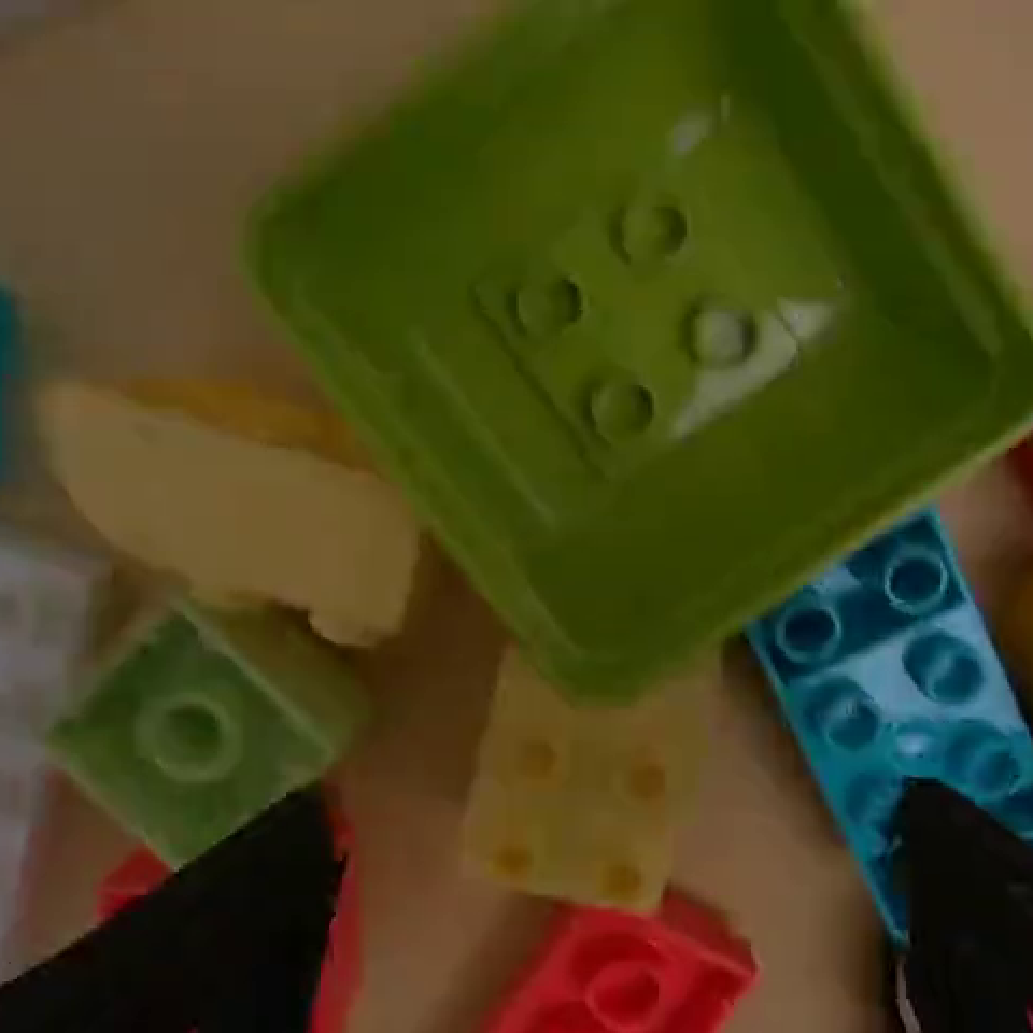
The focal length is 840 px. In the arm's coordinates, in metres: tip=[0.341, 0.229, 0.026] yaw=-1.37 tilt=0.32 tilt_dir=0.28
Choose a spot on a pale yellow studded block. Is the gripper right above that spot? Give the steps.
Pale yellow studded block: pixel (595, 784)
Where the gripper would land: (624, 722)
Gap right in the image ~ -0.004 m
Gap up in the image ~ -0.009 m
Image right, in the arm's axes = (cos(yaw), sin(yaw)) = (cos(-1.37), sin(-1.37)) = (0.199, -0.980)
Image up, in the arm's axes = (-sin(yaw), cos(yaw)) = (0.980, 0.199)
Move = gap right * image right + gap up * image up = -0.004 * (0.199, -0.980) + (-0.009) * (0.980, 0.199) = (-0.010, 0.002) m
New position = tip + move = (0.341, 0.229) + (-0.010, 0.002) = (0.331, 0.231) m
Distance to move = sqrt((-0.010)**2 + 0.002**2) = 0.010 m
Lined up (within 0.02 m)? 0.010 < 0.02, so yes
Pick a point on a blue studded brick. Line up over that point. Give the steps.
Blue studded brick: pixel (909, 689)
Where the gripper would land: (624, 722)
Gap right in the image ~ 0.043 m
Gap up in the image ~ 0.006 m
Image right, in the arm's axes = (cos(yaw), sin(yaw)) = (cos(-1.37), sin(-1.37)) = (0.199, -0.980)
Image up, in the arm's axes = (-sin(yaw), cos(yaw)) = (0.980, 0.199)
Move = gap right * image right + gap up * image up = 0.043 * (0.199, -0.980) + 0.006 * (0.980, 0.199) = (0.014, -0.041) m
New position = tip + move = (0.341, 0.229) + (0.014, -0.041) = (0.355, 0.188) m
Distance to move = sqrt(0.014**2 + (-0.041)**2) = 0.043 m
Already lined up (within 0.02 m)? 0.043 >= 0.02, so no
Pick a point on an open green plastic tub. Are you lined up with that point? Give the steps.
Open green plastic tub: pixel (651, 345)
Where the gripper would land: (624, 722)
Gap right in the image ~ 0.004 m
Gap up in the image ~ 0.055 m
Image right, in the arm's axes = (cos(yaw), sin(yaw)) = (cos(-1.37), sin(-1.37)) = (0.199, -0.980)
Image up, in the arm's axes = (-sin(yaw), cos(yaw)) = (0.980, 0.199)
Move = gap right * image right + gap up * image up = 0.004 * (0.199, -0.980) + 0.055 * (0.980, 0.199) = (0.055, 0.007) m
New position = tip + move = (0.341, 0.229) + (0.055, 0.007) = (0.396, 0.236) m
Distance to move = sqrt(0.055**2 + 0.007**2) = 0.055 m
Lined up (within 0.02 m)? 0.055 >= 0.02, so no
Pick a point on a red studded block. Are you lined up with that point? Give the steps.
Red studded block: pixel (631, 969)
Where the gripper would land: (624, 722)
Gap right in the image ~ 0.001 m
Gap up in the image ~ -0.047 m
Image right, in the arm's axes = (cos(yaw), sin(yaw)) = (cos(-1.37), sin(-1.37)) = (0.199, -0.980)
Image up, in the arm's axes = (-sin(yaw), cos(yaw)) = (0.980, 0.199)
Move = gap right * image right + gap up * image up = 0.001 * (0.199, -0.980) + (-0.047) * (0.980, 0.199) = (-0.046, -0.010) m
New position = tip + move = (0.341, 0.229) + (-0.046, -0.010) = (0.295, 0.219) m
Distance to move = sqrt((-0.046)**2 + (-0.010)**2) = 0.047 m
Lined up (within 0.02 m)? 0.047 >= 0.02, so no
